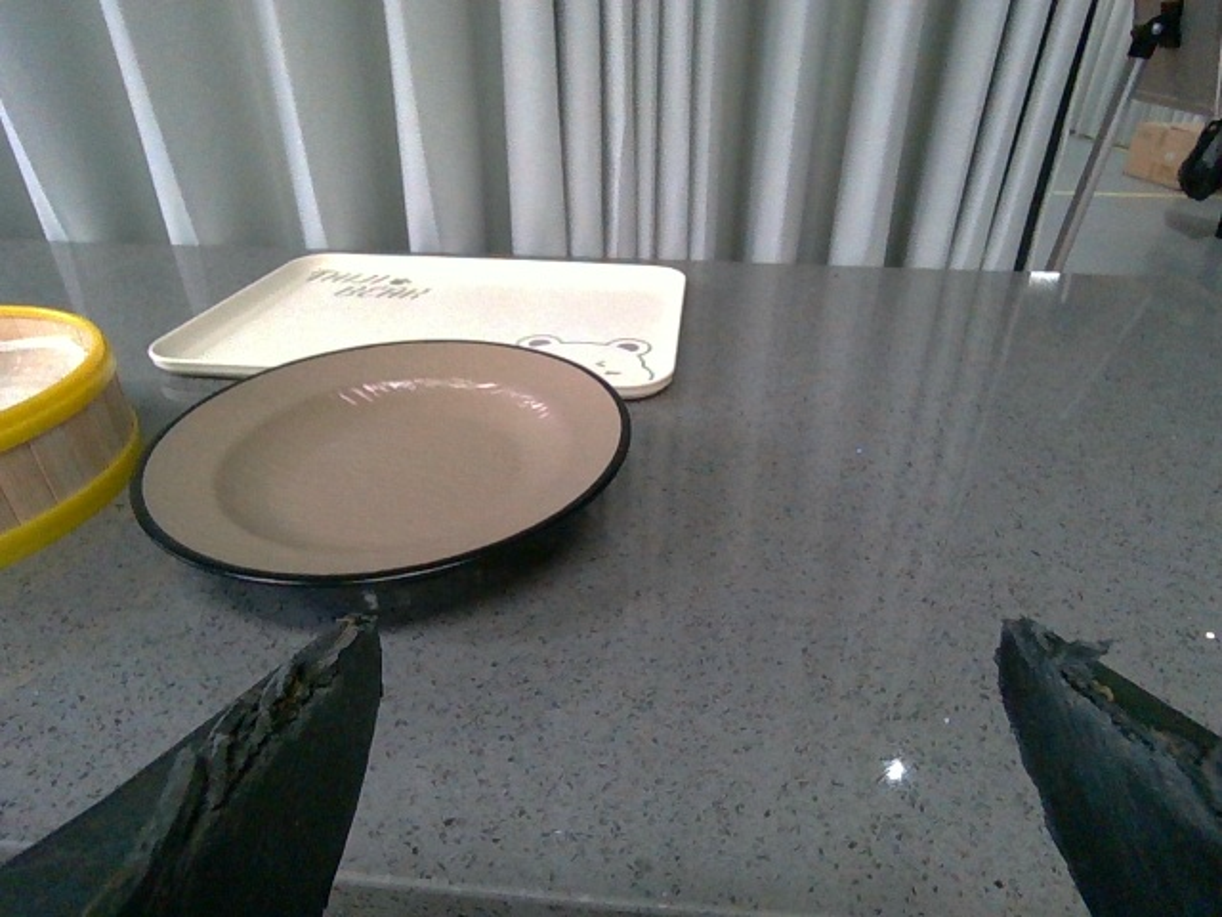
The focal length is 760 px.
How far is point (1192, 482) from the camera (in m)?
0.417
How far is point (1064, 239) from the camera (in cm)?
79.5
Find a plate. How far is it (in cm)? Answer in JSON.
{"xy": [379, 463], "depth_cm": 39.2}
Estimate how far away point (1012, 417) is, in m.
0.487
